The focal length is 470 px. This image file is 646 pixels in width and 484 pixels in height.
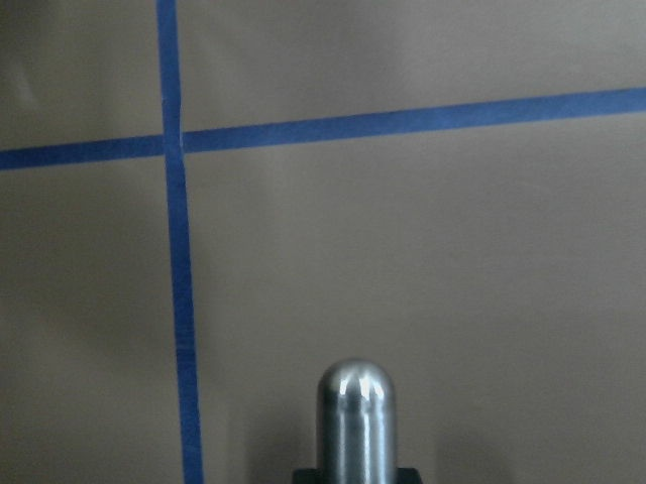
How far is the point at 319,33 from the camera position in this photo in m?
0.19

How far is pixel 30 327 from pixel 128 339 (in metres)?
0.05

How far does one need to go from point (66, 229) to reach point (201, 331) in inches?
3.09

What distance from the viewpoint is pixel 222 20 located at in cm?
19.9

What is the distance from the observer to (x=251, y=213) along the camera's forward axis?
197mm

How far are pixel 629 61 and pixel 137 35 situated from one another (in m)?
0.20

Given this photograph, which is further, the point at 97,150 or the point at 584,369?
the point at 97,150

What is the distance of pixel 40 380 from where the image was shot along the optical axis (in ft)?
0.71

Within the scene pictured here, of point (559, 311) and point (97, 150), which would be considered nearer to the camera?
point (559, 311)

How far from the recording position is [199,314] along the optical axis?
0.662ft

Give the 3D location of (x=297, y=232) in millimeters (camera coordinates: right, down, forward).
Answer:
(-11, -5, 194)

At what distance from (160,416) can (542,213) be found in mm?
179

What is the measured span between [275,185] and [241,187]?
1.5 cm

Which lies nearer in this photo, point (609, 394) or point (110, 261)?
point (609, 394)

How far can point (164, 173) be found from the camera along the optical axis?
8.03 inches

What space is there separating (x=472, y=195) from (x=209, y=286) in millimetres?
115

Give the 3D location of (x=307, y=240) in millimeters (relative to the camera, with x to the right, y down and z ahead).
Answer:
(-7, -2, 193)

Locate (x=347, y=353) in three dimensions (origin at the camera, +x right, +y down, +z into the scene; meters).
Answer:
(0.010, 0.044, 0.190)

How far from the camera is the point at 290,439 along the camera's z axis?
19.5 cm

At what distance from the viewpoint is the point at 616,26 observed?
17.3cm

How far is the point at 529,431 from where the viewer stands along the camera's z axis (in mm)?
179
